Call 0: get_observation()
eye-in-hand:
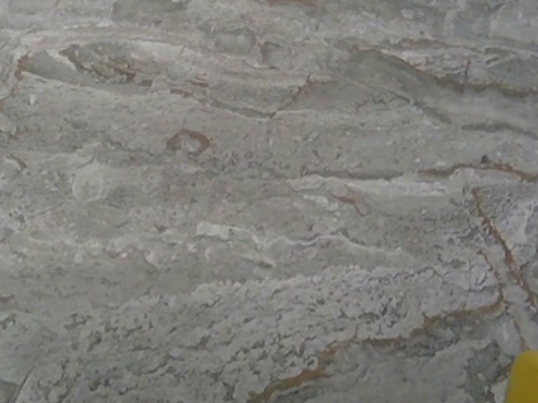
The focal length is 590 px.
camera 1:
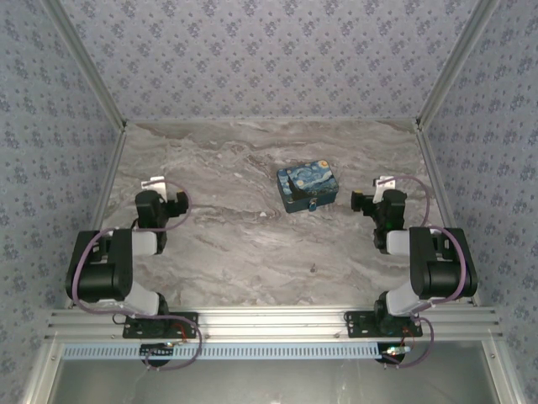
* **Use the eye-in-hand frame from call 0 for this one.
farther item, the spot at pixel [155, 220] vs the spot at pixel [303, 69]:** spot at pixel [303, 69]
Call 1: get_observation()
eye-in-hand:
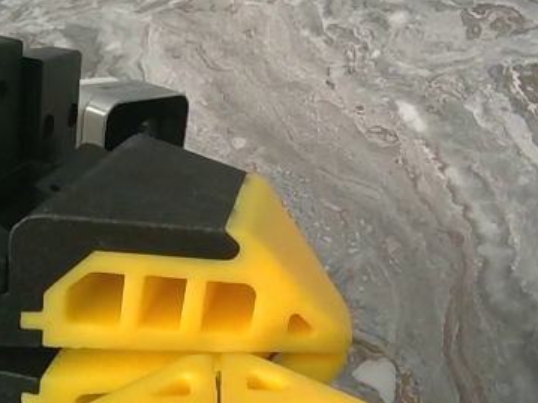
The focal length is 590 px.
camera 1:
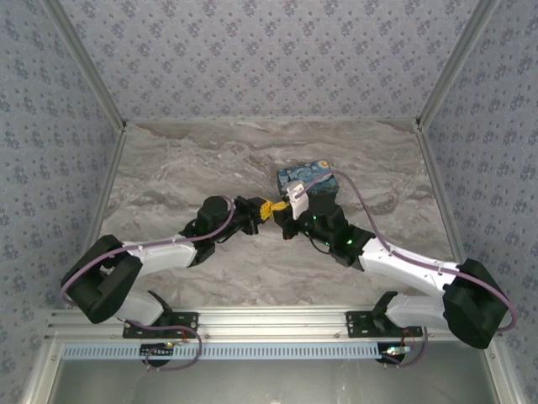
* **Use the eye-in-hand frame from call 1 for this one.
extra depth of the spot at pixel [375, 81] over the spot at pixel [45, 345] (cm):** 31.7
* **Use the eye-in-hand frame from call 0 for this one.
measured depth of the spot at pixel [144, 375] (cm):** 15.6
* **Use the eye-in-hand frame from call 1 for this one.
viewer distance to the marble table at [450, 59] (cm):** 42.2
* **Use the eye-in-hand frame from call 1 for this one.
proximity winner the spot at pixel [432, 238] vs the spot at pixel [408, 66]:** spot at pixel [432, 238]
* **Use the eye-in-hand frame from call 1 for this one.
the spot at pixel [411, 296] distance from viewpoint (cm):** 31.0
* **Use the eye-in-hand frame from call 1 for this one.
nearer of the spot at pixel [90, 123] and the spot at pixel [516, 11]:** spot at pixel [90, 123]
